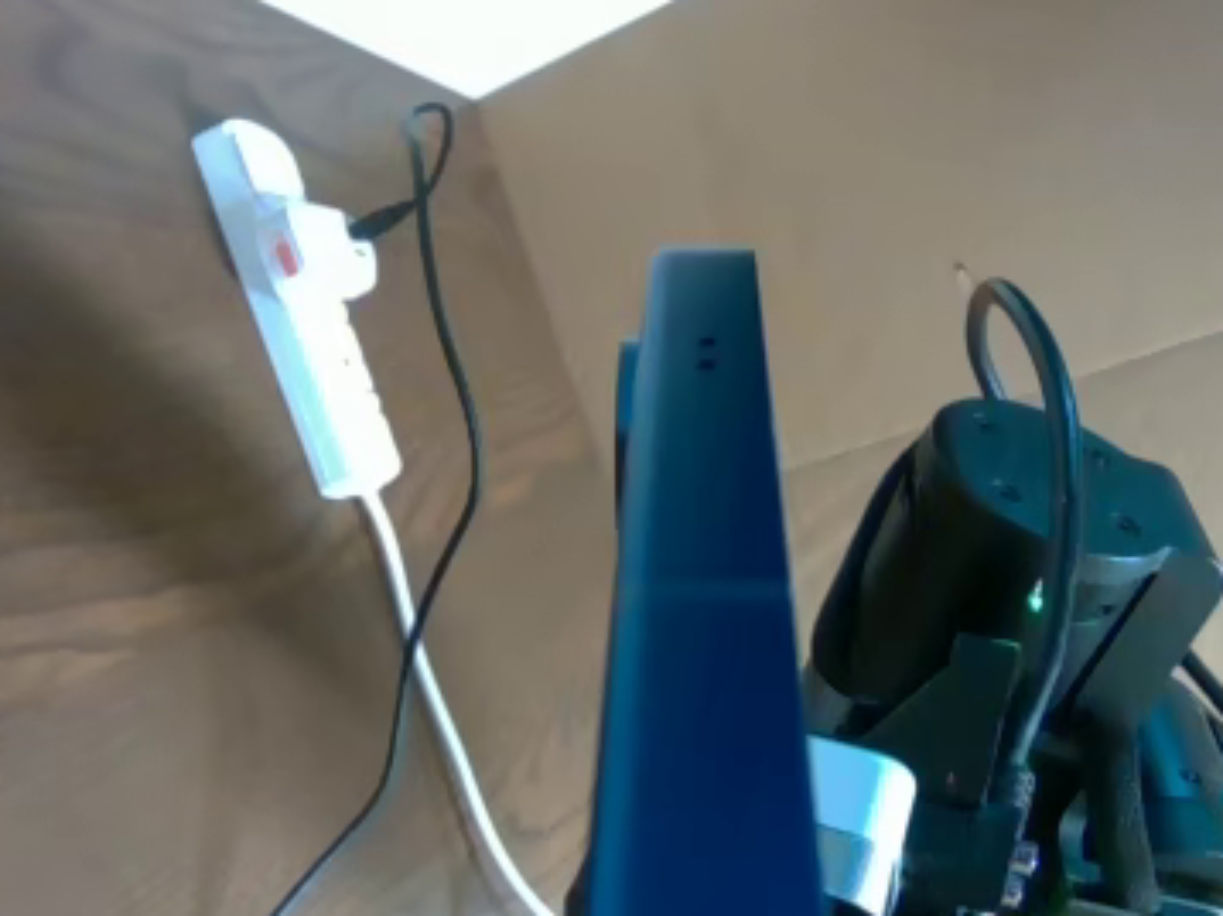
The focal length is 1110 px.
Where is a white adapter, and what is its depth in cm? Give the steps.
Location: (305, 268)
Edges: (250, 123), (388, 480)
Span in the image = sqrt((388 - 250)^2 + (480 - 123)^2) = 383 px
Real span: about 20.2 cm
Distance from the camera = focal length * real span / span in the image = 1110 * 20.2 / 383 = 58.5 cm
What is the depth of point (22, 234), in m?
0.457
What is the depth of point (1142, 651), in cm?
25.0
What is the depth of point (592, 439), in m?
1.052
